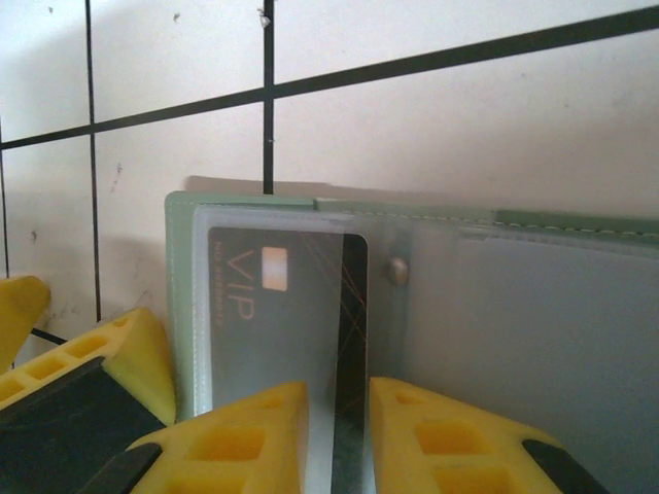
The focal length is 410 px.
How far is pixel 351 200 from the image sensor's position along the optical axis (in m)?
0.104

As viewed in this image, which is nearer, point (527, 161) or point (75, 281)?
point (527, 161)

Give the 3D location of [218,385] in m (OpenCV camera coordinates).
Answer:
(-0.036, 0.044, 0.132)

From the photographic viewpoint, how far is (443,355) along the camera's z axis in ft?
0.303

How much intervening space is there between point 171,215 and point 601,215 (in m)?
0.119

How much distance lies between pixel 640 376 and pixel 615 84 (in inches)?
2.07

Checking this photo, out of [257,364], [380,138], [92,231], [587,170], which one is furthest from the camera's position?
[92,231]

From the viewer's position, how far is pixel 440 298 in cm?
9.2

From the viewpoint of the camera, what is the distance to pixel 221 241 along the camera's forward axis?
125 mm

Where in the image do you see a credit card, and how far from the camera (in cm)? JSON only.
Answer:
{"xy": [279, 310], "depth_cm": 11.5}

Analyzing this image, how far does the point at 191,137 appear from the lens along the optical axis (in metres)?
0.136

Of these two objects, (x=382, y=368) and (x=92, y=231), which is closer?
(x=382, y=368)

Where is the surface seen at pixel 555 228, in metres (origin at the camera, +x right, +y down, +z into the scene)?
(0.044, -0.004, 0.079)

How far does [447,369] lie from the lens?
0.092 meters

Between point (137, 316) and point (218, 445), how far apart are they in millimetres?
83

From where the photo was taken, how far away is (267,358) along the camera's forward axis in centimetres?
11.9

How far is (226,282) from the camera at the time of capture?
127 mm

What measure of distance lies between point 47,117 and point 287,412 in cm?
19.7
